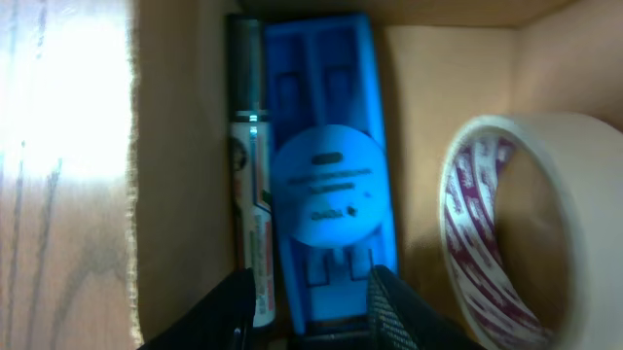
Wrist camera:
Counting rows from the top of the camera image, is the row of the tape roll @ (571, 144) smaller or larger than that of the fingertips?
smaller
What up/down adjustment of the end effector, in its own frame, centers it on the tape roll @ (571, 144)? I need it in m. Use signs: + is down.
-0.042
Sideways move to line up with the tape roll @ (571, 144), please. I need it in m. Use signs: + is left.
-0.073
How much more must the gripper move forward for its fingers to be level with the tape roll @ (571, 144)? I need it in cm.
1.1
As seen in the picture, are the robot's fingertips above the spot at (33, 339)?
yes
